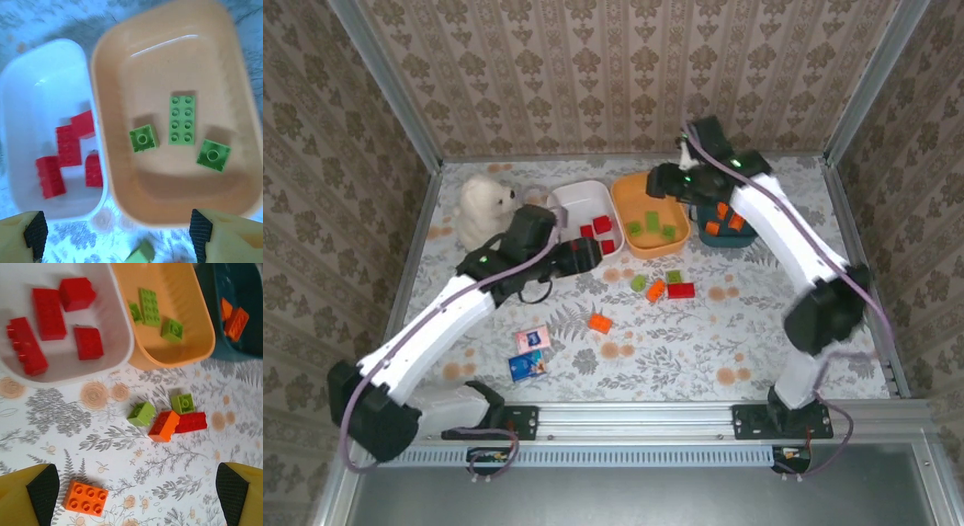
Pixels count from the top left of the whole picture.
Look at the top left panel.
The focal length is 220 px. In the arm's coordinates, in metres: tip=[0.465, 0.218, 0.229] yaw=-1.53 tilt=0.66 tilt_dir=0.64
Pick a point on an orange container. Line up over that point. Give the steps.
Orange container: at (160, 51)
Where the gripper would land: (182, 176)
Offset right in the image ≈ -0.022 m
Offset up in the image ≈ 0.171 m
Image right, in the arm's axes = (cos(yaw), sin(yaw)) = (cos(-1.53), sin(-1.53)) = (0.041, -0.999)
Image up, in the arm's axes = (-sin(yaw), cos(yaw)) = (0.999, 0.041)
Move = offset right × image right + offset up × image up = -0.022 × (0.041, -0.999) + 0.171 × (0.999, 0.041) = (0.170, 0.029) m
New position = tip + move = (0.465, 0.218) + (0.170, 0.029) = (0.635, 0.247) m
Distance to move = √(0.170² + 0.029²) = 0.172 m
Lined up before moving (within 0.02 m)? 0.172 ≥ 0.02, so no
